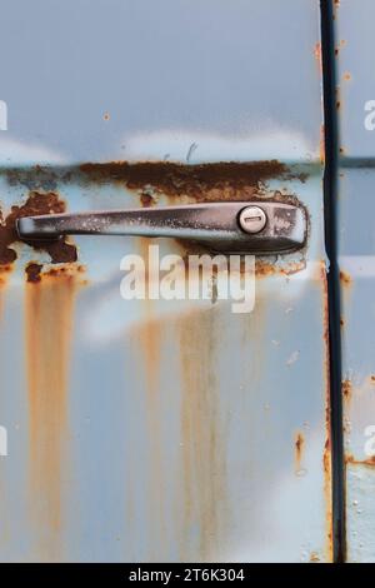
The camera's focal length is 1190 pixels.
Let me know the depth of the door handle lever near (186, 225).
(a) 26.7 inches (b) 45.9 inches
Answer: a
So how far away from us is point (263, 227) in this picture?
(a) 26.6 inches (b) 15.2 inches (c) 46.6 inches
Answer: a
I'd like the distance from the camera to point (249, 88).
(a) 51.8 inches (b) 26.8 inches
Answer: b
